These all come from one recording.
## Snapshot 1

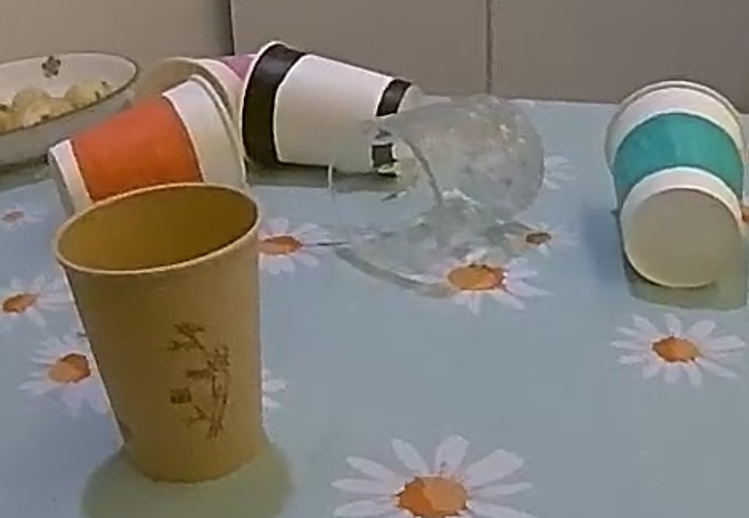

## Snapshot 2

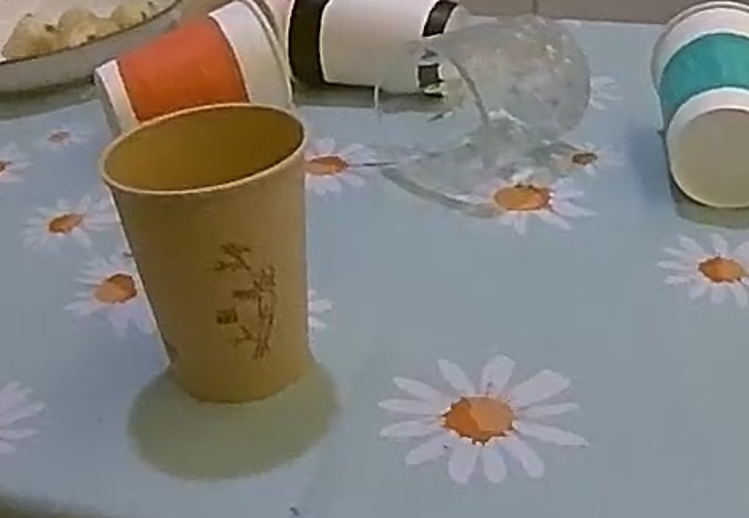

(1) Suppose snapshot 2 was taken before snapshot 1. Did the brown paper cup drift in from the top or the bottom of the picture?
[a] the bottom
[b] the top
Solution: b
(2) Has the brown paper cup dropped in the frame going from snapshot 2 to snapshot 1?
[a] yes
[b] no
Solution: a
